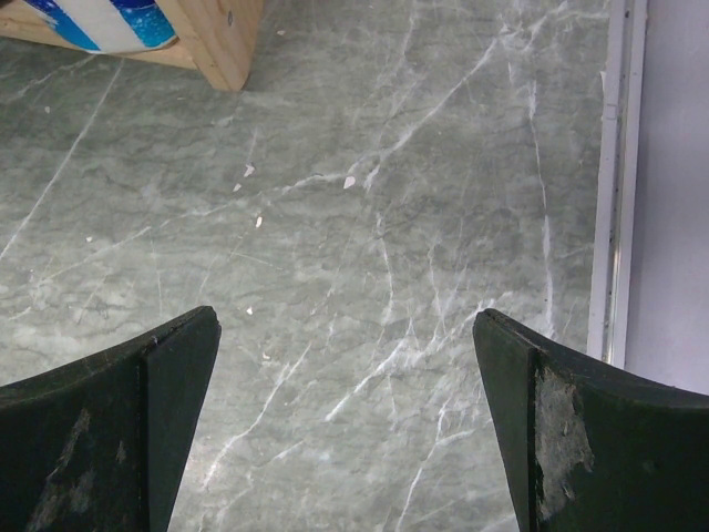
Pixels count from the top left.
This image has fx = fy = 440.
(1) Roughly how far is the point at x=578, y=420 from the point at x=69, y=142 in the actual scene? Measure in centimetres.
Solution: ~38.8 cm
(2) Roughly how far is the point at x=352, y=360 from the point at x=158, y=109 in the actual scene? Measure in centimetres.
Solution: ~24.6 cm
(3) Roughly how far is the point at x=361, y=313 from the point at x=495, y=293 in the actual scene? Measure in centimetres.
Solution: ~10.3 cm
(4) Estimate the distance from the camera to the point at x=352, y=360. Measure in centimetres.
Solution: 32.4 cm from the camera.
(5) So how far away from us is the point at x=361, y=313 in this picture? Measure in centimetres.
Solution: It's about 32.7 cm away.
